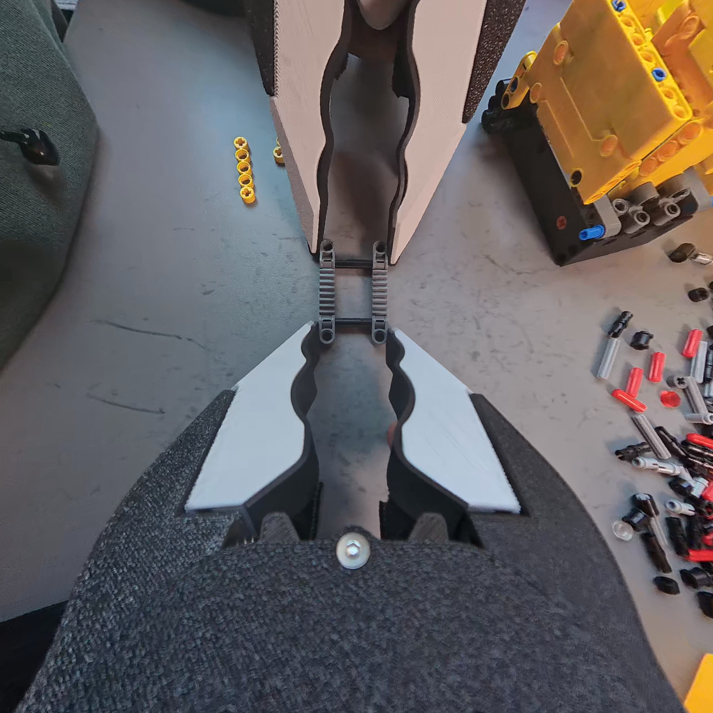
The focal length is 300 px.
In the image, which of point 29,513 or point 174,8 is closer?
point 29,513

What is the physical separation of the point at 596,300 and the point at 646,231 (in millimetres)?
37

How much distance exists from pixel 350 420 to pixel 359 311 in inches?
2.22

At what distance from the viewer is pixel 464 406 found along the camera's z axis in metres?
0.088

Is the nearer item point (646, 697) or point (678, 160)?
point (646, 697)

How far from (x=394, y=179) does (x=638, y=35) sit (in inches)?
4.09

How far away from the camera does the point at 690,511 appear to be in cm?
14.2

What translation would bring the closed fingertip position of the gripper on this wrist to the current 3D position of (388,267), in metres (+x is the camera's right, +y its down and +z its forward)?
(0.017, -0.034, 0.011)

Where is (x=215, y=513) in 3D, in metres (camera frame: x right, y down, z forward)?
(-0.029, 0.032, 0.061)

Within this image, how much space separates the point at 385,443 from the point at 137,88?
248mm

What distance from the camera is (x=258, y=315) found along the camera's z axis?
15.6cm

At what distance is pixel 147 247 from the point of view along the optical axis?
0.159 m

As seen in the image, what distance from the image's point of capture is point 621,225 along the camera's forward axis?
137 millimetres

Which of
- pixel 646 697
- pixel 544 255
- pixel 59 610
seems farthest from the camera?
pixel 544 255

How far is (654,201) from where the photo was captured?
0.465ft

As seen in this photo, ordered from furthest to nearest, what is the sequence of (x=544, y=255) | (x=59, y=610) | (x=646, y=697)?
(x=544, y=255) → (x=59, y=610) → (x=646, y=697)

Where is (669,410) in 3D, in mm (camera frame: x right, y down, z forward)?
(164, 28, 157)

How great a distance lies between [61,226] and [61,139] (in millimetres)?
43

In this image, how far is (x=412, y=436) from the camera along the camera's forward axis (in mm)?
78

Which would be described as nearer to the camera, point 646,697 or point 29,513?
point 646,697

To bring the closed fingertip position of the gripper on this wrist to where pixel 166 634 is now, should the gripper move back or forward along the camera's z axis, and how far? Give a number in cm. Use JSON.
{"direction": "back", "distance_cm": 11.0}

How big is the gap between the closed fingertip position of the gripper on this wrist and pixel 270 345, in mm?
45

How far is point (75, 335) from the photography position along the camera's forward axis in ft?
0.488

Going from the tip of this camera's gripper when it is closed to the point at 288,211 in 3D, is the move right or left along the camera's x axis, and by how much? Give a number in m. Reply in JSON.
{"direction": "left", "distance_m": 0.038}

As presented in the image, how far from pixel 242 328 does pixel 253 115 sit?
0.429 feet

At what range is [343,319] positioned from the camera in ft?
0.502

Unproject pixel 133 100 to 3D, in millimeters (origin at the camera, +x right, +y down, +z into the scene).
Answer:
(-130, -149, 175)
